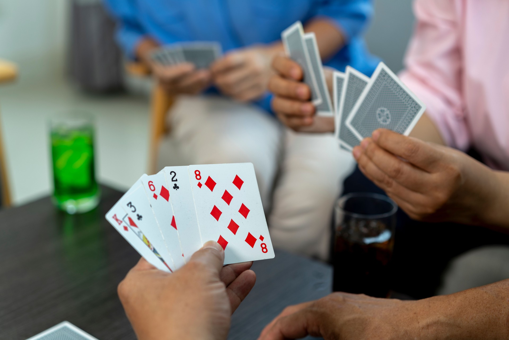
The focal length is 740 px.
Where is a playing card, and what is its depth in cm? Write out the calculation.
Location: (231, 210)
Edge pixels: (209, 165), (254, 260)
Span in pixels = sqrt((254 - 209)**2 + (260 - 165)**2) = 105 px
Real span ~ 9.7 cm
Distance from the camera = focal length * real span / span in pixels = 740 * 9.7 / 105 = 68.4 cm
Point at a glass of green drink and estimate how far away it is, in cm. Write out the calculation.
Location: (74, 163)
Edge pixels: (70, 115), (78, 212)
Span in pixels = sqrt((78 - 70)**2 + (212 - 115)**2) = 97 px
Real span ~ 13.7 cm
Distance from the camera = focal length * real span / span in pixels = 740 * 13.7 / 97 = 104.5 cm
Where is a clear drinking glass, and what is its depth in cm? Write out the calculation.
Location: (363, 243)
Edge pixels: (360, 292), (366, 192)
Span in pixels = sqrt((366 - 360)**2 + (292 - 192)**2) = 100 px
Real span ~ 11.1 cm
Distance from the camera = focal length * real span / span in pixels = 740 * 11.1 / 100 = 82.1 cm
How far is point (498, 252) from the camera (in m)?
0.98
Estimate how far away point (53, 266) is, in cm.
90.9
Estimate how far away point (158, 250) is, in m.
0.67
